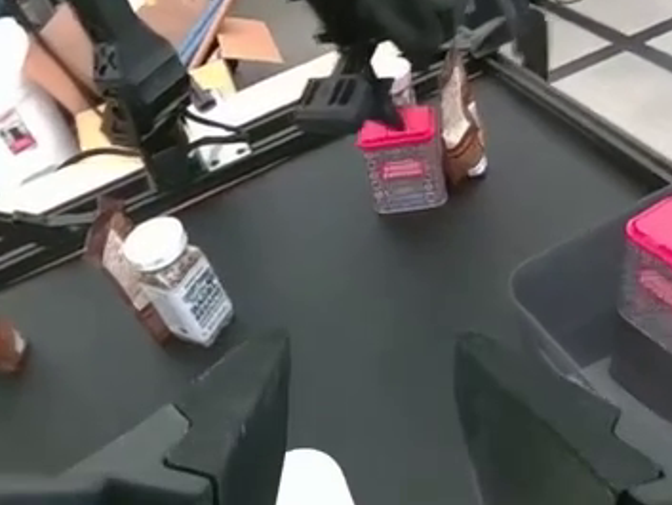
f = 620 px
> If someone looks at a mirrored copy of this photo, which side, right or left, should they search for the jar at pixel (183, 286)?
Right.
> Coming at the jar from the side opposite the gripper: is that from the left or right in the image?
Left.
